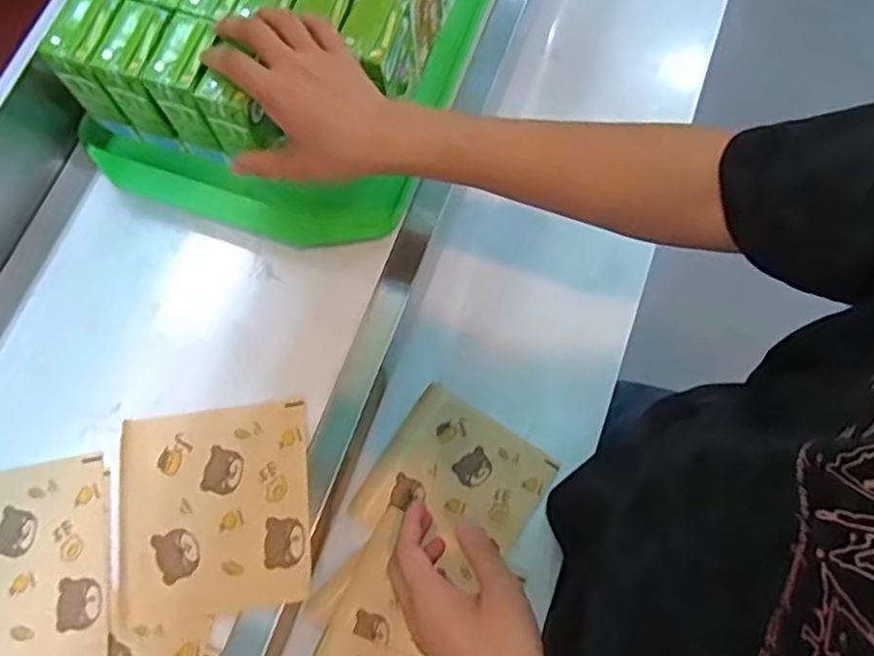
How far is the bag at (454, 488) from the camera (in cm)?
65.6
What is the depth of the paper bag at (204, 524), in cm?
52.9
